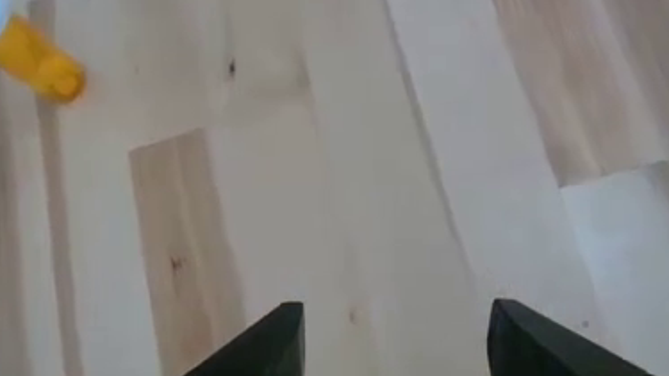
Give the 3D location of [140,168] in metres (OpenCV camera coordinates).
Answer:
(-0.089, -0.009, 0.267)

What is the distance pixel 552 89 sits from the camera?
24.2 centimetres

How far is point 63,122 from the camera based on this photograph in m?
0.283

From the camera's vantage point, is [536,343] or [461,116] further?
[461,116]

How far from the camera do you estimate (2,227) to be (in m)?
0.272

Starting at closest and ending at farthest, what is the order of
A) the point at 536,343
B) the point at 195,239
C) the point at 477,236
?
the point at 536,343 → the point at 477,236 → the point at 195,239

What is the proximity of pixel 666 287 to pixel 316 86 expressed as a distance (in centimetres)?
16.3

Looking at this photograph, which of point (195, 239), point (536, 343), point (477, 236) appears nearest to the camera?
point (536, 343)

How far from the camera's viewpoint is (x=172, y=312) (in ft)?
0.800

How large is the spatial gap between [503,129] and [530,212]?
0.037 metres

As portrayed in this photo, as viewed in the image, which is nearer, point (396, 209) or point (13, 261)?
point (396, 209)

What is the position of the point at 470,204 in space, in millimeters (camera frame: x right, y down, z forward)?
(55, 7, 234)

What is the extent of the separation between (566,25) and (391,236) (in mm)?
117

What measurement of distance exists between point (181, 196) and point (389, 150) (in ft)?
0.310

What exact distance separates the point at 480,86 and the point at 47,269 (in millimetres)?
208

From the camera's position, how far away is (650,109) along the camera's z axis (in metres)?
0.232

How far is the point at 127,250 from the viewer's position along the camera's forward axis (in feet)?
0.841

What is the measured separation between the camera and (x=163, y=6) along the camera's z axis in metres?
0.291

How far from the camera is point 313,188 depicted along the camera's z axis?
0.249 meters

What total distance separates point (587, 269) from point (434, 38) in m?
0.118

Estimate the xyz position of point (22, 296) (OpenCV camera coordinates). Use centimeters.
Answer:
(-14.0, 4.9, 25.9)

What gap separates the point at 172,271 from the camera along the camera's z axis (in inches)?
9.82

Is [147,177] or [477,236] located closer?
[477,236]
